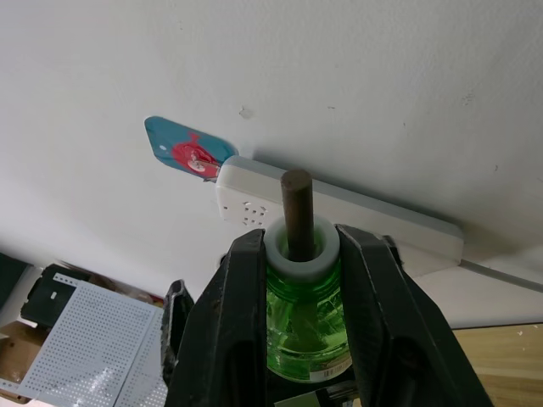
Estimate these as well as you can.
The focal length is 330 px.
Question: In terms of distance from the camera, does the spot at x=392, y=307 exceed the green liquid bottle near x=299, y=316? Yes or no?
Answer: No

